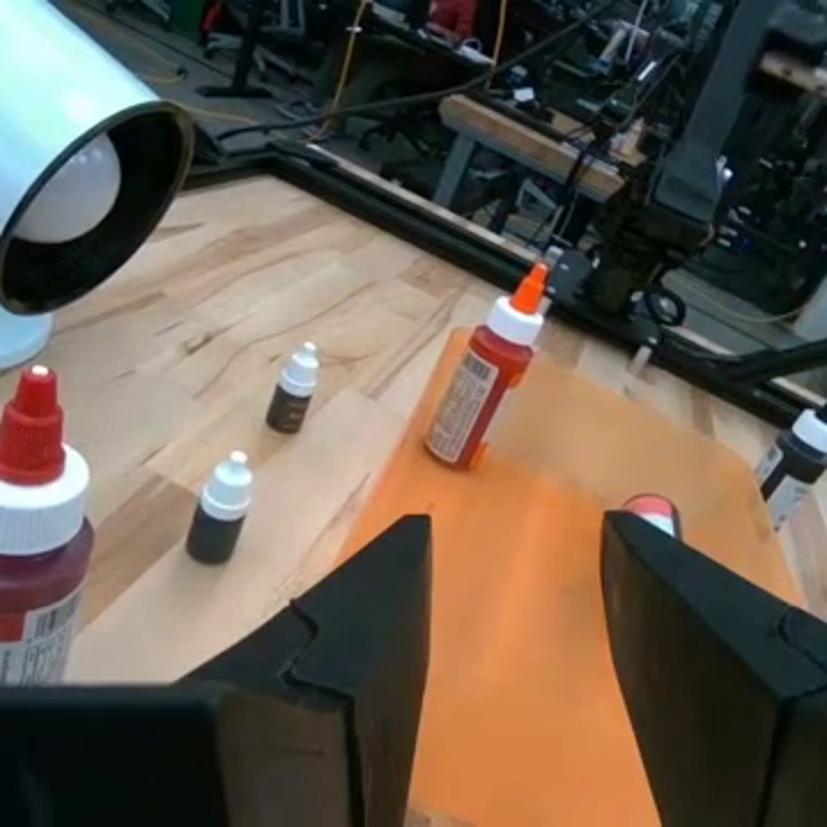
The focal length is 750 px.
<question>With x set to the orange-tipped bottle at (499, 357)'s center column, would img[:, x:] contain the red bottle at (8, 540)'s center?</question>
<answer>No.</answer>
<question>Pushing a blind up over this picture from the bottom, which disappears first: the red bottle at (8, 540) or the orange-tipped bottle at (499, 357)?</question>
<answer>The red bottle.</answer>
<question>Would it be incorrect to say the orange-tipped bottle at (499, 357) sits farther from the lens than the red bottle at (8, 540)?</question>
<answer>No.</answer>
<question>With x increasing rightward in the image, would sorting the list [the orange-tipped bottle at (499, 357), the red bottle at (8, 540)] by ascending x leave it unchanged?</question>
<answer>No.</answer>
